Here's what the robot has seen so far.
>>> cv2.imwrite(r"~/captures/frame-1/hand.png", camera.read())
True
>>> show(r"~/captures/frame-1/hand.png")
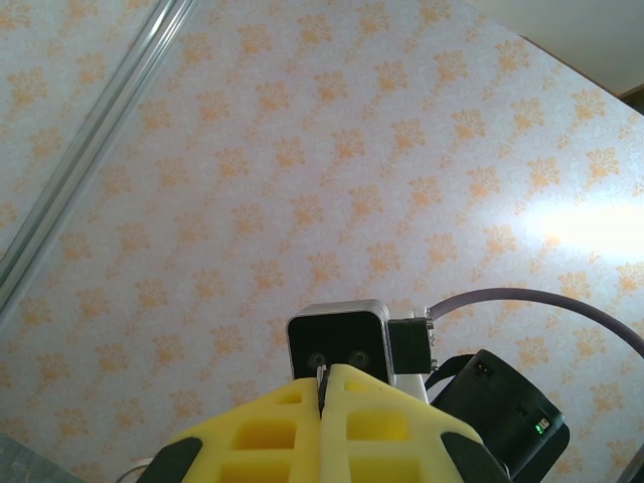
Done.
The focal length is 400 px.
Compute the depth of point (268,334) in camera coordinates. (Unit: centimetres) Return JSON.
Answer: {"value_cm": 63.4}
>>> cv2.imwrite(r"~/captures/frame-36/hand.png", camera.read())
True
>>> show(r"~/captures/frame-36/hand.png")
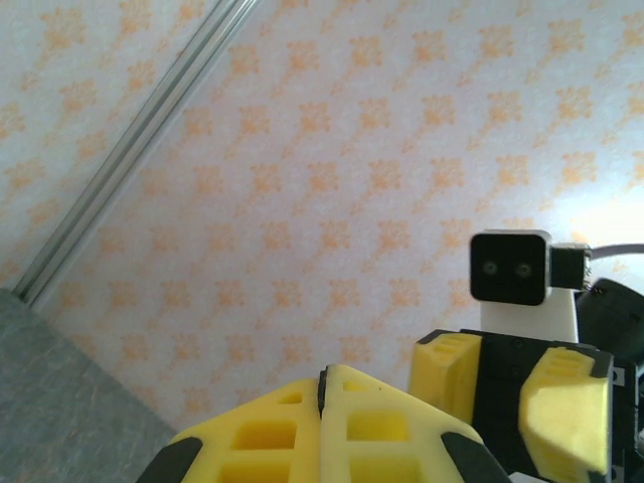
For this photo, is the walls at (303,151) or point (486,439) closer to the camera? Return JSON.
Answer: {"value": "point (486,439)"}
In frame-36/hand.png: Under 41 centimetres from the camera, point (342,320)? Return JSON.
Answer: {"value": false}
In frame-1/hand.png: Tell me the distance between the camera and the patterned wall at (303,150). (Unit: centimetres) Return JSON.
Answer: {"value_cm": 62.6}
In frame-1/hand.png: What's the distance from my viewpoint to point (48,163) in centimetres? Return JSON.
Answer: {"value_cm": 57.1}
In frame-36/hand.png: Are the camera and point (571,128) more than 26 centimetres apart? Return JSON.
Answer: {"value": true}
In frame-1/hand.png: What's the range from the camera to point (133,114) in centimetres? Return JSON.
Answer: {"value_cm": 62.2}
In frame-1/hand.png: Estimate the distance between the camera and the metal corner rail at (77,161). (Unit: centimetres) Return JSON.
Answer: {"value_cm": 59.7}
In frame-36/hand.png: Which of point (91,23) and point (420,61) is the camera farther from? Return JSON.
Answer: {"value": "point (420,61)"}
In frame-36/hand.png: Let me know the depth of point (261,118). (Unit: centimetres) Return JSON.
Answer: {"value_cm": 62.2}
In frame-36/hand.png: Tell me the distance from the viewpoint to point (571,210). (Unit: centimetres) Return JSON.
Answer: {"value_cm": 58.4}
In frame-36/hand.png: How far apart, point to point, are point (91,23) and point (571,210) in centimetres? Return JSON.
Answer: {"value_cm": 67.5}
